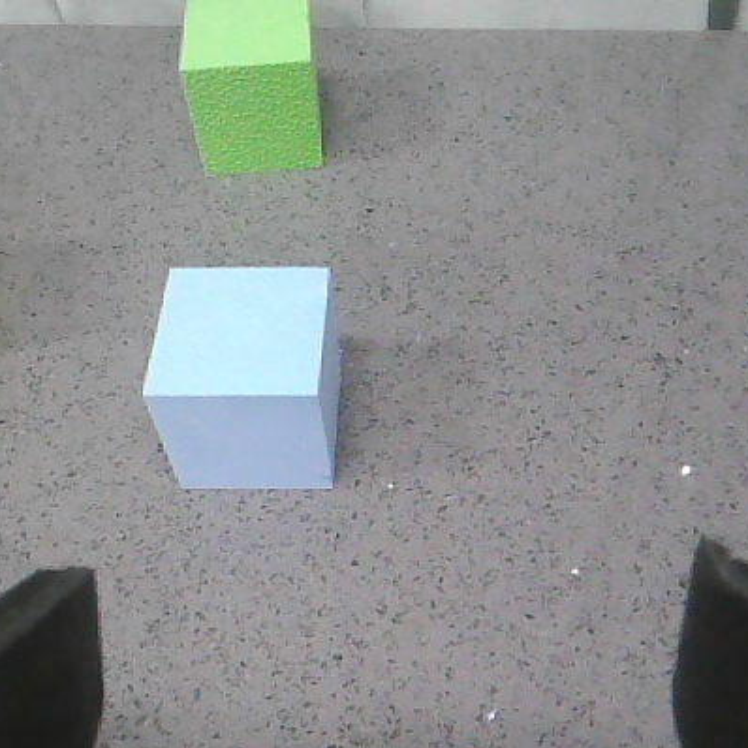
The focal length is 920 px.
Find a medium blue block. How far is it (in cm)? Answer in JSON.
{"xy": [243, 380], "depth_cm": 31.2}
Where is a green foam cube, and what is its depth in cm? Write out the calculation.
Location: (247, 66)
Endpoints: (185, 88), (317, 80)
Span in pixels = sqrt((317 - 185)^2 + (88 - 80)^2) = 132 px
True span: about 6.1 cm
Distance from the camera = focal length * true span / span in pixels = 920 * 6.1 / 132 = 42.5 cm
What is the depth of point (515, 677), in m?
0.309
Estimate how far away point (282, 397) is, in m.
0.310
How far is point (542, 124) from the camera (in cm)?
48.8
